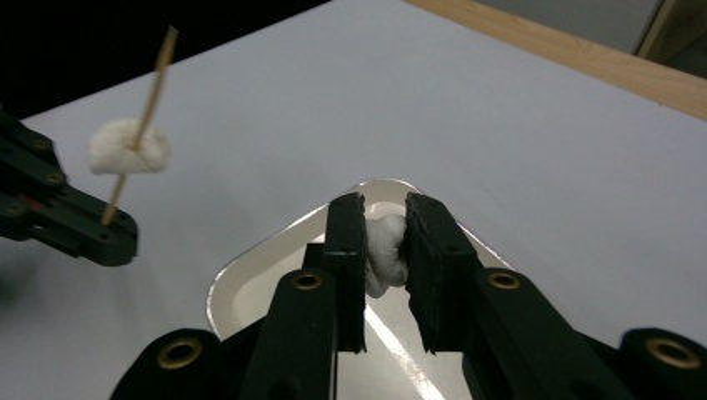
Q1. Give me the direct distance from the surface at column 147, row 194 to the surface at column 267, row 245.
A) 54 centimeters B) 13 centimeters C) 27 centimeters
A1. B)

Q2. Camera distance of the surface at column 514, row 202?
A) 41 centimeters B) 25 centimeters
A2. B)

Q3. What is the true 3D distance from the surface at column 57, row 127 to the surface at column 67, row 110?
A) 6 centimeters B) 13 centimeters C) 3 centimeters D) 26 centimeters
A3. C)

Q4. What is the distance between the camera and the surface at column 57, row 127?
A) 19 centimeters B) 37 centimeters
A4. B)

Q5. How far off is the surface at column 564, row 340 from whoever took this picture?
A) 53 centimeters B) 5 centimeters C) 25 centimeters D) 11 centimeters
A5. B)

